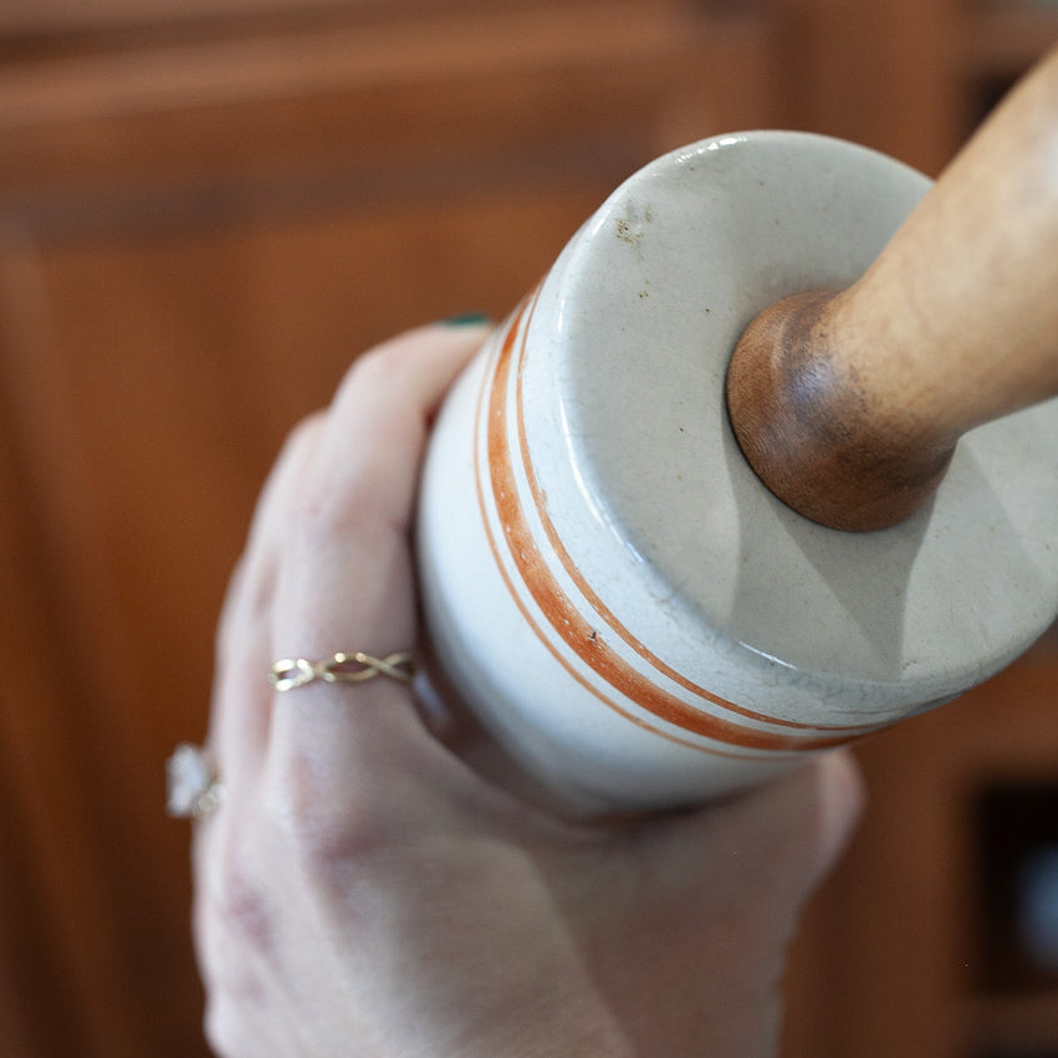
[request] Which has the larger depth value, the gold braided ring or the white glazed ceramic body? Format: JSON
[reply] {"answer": "gold braided ring"}
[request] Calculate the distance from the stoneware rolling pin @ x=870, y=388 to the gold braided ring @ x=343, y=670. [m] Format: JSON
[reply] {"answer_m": 0.098}
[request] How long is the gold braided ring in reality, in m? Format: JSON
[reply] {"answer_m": 0.022}
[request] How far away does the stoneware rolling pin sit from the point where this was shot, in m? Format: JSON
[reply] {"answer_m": 0.197}
